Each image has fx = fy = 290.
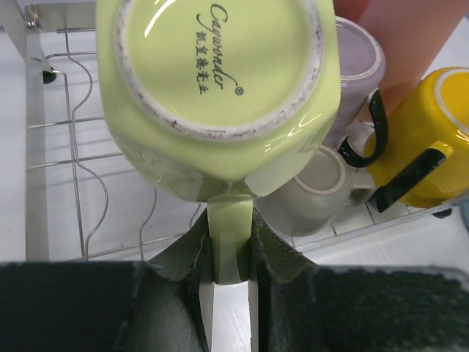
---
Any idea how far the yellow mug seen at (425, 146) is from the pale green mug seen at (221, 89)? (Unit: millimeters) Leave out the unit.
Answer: 175
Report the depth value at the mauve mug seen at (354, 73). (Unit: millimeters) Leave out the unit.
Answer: 195
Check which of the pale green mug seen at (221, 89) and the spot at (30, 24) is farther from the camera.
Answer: spot at (30, 24)
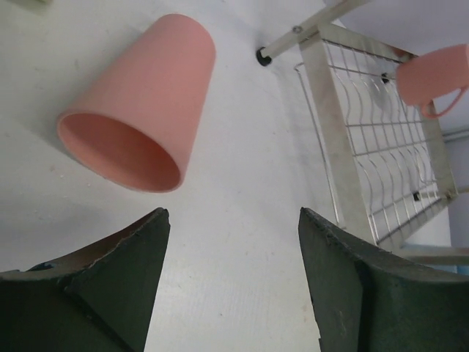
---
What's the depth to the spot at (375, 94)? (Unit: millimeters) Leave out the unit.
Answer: 571
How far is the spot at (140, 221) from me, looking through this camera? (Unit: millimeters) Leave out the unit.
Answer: 121
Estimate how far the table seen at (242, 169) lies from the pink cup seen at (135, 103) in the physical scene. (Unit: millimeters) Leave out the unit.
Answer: 168
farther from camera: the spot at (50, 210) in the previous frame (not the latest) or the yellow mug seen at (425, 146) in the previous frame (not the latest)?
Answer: spot at (50, 210) in the previous frame (not the latest)
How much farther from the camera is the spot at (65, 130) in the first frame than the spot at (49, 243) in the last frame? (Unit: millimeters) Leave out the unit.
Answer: 102
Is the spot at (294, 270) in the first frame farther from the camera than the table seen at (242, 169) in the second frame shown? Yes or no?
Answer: No
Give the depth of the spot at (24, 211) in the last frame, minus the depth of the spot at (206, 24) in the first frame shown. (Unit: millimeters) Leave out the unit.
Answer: 99
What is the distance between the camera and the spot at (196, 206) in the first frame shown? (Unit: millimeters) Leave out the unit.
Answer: 275
